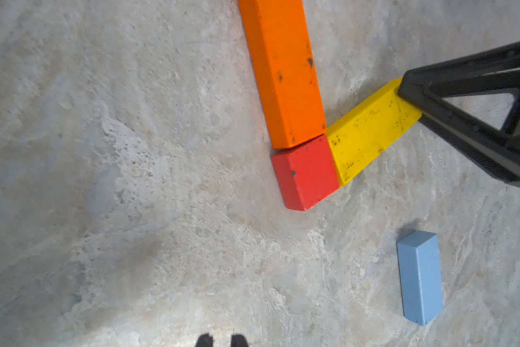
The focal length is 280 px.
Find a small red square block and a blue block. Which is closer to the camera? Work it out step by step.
Small red square block: pixel (304, 166), depth ≈ 14.4 cm
Blue block: pixel (417, 248), depth ≈ 20.0 cm
Depths: 14.4 < 20.0
Answer: small red square block
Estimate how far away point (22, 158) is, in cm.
10.1
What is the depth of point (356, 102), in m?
0.183
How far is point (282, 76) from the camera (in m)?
0.136
